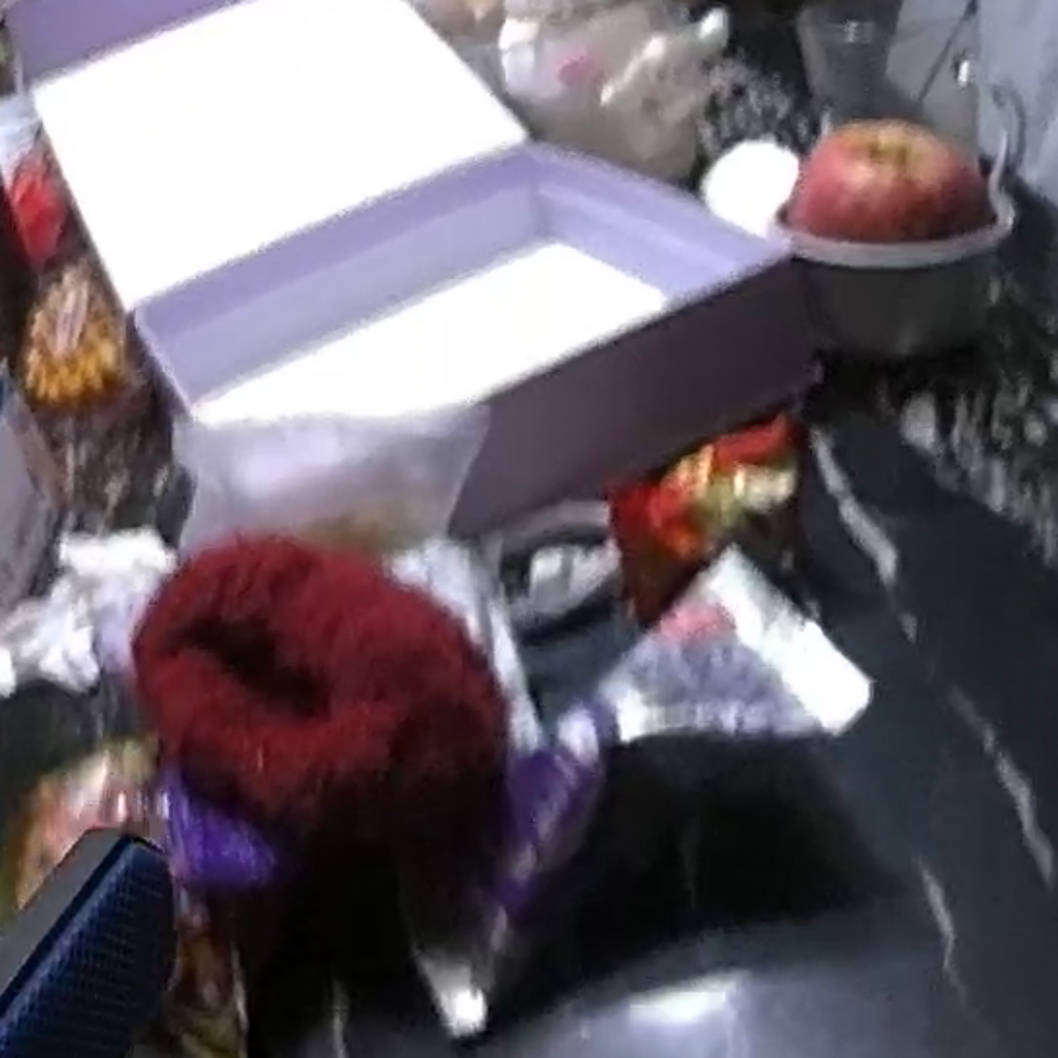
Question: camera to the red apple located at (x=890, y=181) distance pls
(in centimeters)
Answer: approximately 42.2 cm

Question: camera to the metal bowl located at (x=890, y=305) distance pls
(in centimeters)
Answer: approximately 43.8 cm

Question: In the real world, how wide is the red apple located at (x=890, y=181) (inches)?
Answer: approximately 2.8 in

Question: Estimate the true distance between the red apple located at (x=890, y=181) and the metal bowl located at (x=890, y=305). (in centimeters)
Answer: approximately 4.7 cm

